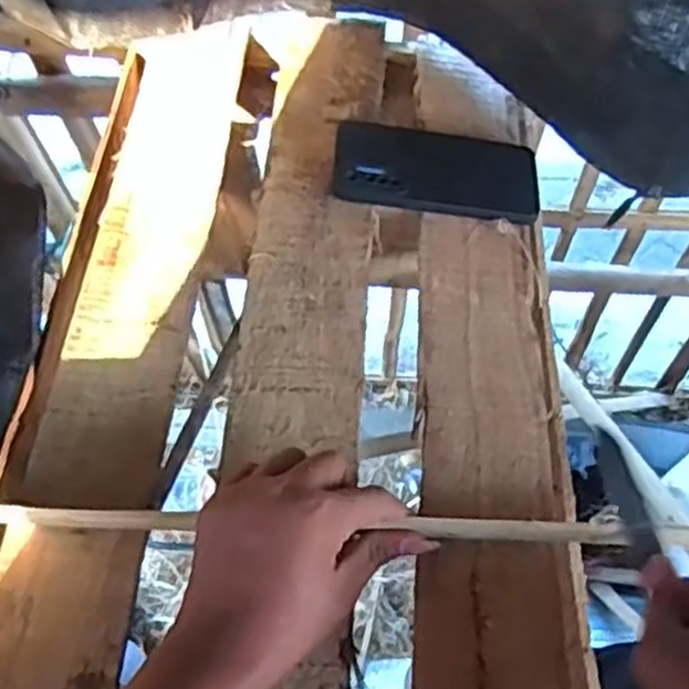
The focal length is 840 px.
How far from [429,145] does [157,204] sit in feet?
0.702

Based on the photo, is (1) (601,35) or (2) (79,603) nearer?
(2) (79,603)

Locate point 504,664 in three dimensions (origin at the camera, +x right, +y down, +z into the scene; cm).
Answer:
(8.6, 17.1, 44.0)

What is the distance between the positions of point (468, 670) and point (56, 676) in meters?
0.210

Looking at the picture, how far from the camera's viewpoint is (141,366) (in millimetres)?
550

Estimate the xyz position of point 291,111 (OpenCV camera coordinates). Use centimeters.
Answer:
(-4.2, -18.9, 69.2)

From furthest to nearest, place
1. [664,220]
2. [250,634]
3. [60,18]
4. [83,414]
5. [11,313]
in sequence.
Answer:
[664,220]
[11,313]
[60,18]
[83,414]
[250,634]

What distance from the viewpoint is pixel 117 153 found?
665 millimetres

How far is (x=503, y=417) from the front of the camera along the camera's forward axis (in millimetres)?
534

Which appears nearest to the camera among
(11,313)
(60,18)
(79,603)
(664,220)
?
(79,603)

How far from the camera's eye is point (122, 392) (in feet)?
1.758

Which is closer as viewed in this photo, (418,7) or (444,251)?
(444,251)

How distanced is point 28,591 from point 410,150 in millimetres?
409

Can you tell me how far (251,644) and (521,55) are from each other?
1.645ft

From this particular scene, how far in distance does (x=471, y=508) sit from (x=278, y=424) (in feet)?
0.435

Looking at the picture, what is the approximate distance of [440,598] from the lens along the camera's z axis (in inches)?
18.22

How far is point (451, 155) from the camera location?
663 mm

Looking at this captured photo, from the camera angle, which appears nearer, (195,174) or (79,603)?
(79,603)

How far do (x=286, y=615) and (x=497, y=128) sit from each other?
0.451m

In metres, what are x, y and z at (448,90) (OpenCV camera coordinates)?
(0.090, -0.217, 0.721)

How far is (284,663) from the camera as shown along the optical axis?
0.409 m

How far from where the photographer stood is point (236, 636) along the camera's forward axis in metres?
0.400

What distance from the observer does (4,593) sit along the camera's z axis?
1.491ft
